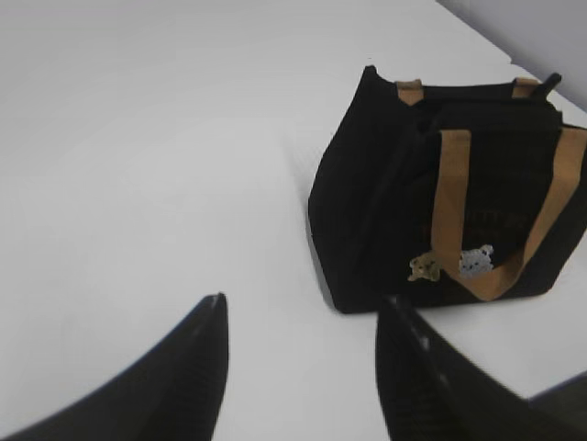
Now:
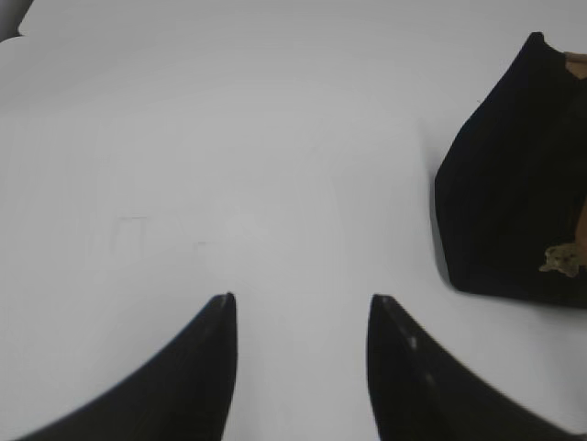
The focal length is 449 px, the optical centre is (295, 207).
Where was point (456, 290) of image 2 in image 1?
[340, 313]
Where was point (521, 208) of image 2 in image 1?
[382, 228]
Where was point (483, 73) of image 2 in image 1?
[336, 94]
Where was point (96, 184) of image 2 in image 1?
out of view
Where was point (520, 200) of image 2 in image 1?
[380, 221]
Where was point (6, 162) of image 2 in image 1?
out of view
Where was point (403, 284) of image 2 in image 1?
[290, 316]
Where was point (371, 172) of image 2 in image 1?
[245, 205]
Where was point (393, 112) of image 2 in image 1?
[259, 141]
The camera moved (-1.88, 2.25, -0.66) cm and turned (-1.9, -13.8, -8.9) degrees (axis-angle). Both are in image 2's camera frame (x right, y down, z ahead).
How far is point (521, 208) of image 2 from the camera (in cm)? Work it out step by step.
Same point in image 1: (382, 228)
Lens distortion: small
Without the rotation = (382, 228) rotated by (1.9, 13.8, 8.9) degrees = (498, 237)
Shift in y = 237 - 208 = 29 px
Pixels from centre = 237 - 207 = 30 px
Depth = (focal length × move down - pixels from centre × move ahead) / shift = (449 × 2.25 - 30 × (-0.66)) / 29 = (1010.25 - (-19.8)) / 29 = 1030.05 / 29 = 35.5 cm
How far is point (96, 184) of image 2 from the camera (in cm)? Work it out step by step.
Same point in image 1: out of view, so can't triangulate
Depth ≈ 49.1 cm
